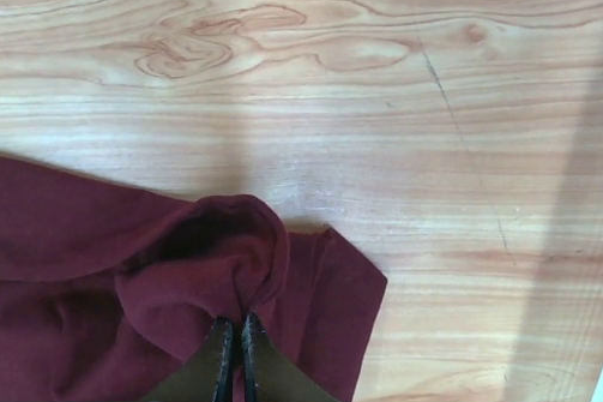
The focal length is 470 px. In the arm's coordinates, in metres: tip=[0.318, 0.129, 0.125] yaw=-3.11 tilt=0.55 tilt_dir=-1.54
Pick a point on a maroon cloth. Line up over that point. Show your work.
Maroon cloth: pixel (25, 281)
Going straight down, the gripper lands at: (240, 287)
Offset right in the image ≈ -0.115 m
Offset up in the image ≈ -0.018 m
Image right, in the arm's axes = (cos(yaw), sin(yaw)) = (cos(-3.11), sin(-3.11)) = (-1.000, -0.032)
Image up, in the arm's axes = (-sin(yaw), cos(yaw)) = (0.032, -1.000)
Move = offset right × image right + offset up × image up = -0.115 × (-1.000, -0.032) + (-0.018) × (0.032, -1.000) = (0.114, 0.022) m
Goal = tip + move = (0.318, 0.129) + (0.114, 0.022) = (0.432, 0.151) m
Distance to move = √(0.114² + 0.022²) = 0.116 m
Lined up already (within 0.02 m)? 0.116 ≥ 0.02, so no
